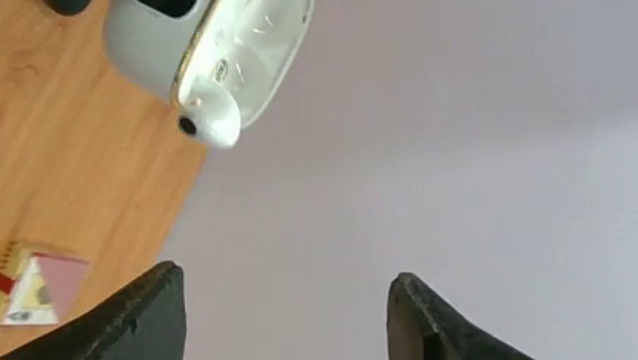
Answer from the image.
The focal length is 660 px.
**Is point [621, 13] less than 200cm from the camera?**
yes

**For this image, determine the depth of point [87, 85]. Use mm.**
537

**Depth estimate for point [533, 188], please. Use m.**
0.739

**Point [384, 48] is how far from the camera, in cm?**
81.3

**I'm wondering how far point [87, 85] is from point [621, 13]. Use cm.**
60.9

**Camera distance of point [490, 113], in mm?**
771

